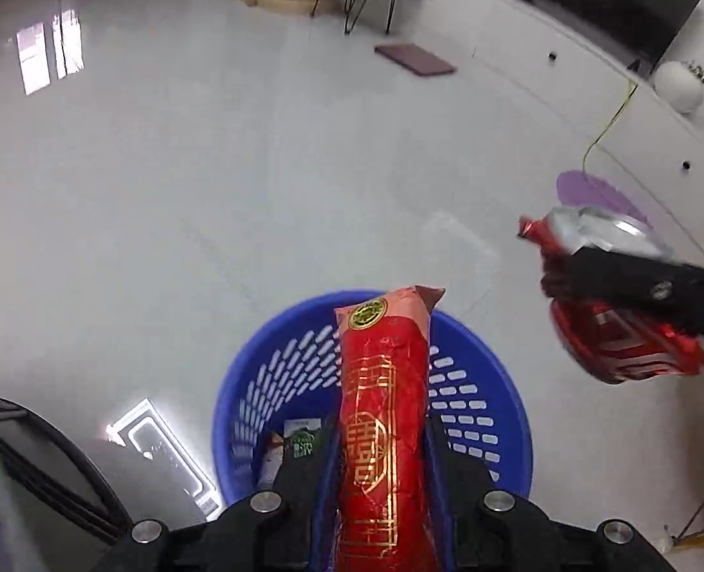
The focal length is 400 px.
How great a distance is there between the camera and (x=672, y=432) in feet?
2.08

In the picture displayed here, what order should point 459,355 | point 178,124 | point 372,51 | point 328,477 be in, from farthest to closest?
point 372,51
point 178,124
point 459,355
point 328,477

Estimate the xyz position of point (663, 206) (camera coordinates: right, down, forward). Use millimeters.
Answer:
(1108, -330, 1081)

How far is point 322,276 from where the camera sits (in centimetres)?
67.3

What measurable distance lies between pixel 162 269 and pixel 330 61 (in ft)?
3.22

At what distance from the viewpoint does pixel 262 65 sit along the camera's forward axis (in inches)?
43.93

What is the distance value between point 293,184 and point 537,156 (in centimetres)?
81.0

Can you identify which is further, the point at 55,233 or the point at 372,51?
the point at 372,51

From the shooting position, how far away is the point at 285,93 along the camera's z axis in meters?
1.02

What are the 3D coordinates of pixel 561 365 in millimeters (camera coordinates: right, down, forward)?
(399, 144, 668)

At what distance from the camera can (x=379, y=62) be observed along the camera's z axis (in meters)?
1.28

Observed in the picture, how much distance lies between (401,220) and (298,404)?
474 mm

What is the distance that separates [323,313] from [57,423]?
1.477 feet

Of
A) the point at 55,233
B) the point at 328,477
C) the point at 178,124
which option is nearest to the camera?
the point at 328,477

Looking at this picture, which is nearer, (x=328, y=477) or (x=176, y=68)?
(x=328, y=477)

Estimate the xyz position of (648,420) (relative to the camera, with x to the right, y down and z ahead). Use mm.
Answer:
(638, 273, 636)

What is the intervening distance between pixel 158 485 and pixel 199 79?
1.08 m

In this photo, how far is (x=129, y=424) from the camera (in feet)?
1.52

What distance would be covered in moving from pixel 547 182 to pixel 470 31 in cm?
78.1

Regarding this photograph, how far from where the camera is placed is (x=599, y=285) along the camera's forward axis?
0.371 ft

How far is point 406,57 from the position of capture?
134.4 centimetres

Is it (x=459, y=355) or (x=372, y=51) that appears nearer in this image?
(x=459, y=355)

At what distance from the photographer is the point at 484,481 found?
0.264ft
